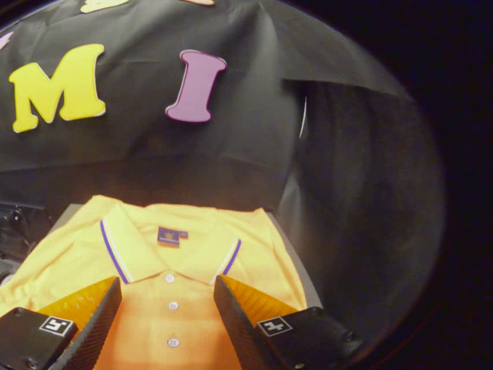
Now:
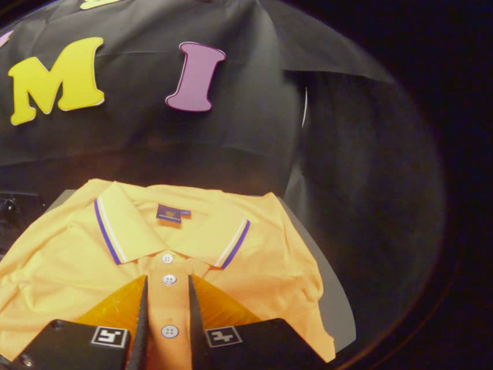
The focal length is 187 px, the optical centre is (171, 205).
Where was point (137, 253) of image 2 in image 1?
[141, 273]
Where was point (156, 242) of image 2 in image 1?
[158, 263]
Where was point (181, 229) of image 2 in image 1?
[180, 250]
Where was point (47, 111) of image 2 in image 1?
[49, 119]
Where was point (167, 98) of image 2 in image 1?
[167, 108]
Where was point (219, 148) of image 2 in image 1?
[217, 158]
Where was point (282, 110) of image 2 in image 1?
[280, 121]
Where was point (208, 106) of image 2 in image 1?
[207, 116]
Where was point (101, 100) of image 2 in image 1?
[102, 111]
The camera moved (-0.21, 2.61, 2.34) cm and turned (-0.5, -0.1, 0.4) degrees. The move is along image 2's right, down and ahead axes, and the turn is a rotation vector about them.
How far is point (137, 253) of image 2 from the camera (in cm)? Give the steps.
In image 1: (141, 273)
Lens distortion: too large to triangulate
Depth ≈ 15.8 cm
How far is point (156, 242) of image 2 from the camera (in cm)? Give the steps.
In image 1: (158, 263)
Lens distortion: too large to triangulate
Depth ≈ 17.1 cm
